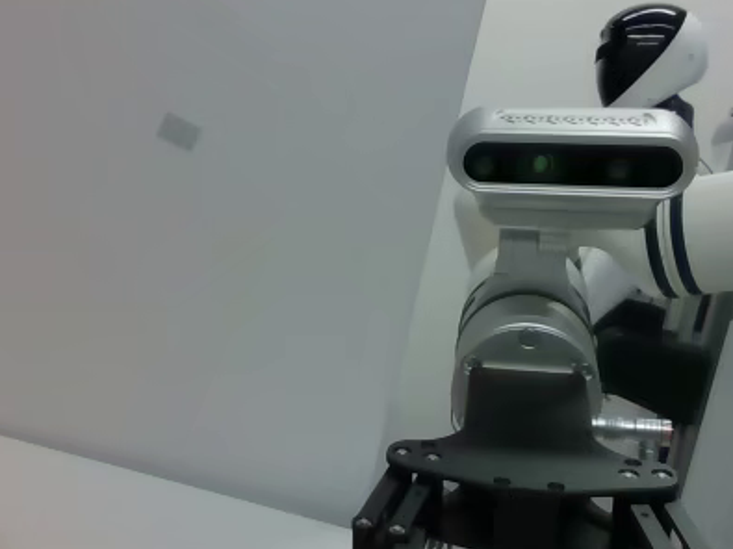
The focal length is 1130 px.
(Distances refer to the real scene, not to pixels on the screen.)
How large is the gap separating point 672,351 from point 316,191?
4.518 feet

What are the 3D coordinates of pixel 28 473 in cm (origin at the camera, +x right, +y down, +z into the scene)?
(-23.9, 14.2, 78.3)

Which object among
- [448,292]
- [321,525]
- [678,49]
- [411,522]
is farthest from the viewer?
[448,292]

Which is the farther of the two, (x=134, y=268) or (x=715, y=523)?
(x=715, y=523)

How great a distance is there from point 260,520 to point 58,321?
0.735 ft

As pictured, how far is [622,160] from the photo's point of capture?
1.411 ft

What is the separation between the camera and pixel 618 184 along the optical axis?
428mm

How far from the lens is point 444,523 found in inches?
16.37

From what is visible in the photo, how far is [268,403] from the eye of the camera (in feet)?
2.83

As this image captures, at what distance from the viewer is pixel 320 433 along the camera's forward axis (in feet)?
2.83

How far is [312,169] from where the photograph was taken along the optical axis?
0.85 m

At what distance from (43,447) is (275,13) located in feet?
1.22

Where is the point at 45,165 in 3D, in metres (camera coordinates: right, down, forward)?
(-0.246, -0.084, 0.855)

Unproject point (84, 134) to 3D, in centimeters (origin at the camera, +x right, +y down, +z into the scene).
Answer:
(-21.5, -10.7, 85.2)

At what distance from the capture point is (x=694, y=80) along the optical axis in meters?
2.06

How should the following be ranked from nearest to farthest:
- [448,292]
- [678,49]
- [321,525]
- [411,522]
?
1. [411,522]
2. [321,525]
3. [678,49]
4. [448,292]

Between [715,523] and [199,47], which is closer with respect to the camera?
[199,47]

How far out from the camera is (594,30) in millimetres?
2639

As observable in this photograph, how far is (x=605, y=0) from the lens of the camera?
2632 mm

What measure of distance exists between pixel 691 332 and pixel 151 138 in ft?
4.78

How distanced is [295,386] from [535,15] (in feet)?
6.40

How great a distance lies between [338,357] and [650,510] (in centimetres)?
47.2

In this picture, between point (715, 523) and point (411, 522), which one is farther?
point (715, 523)
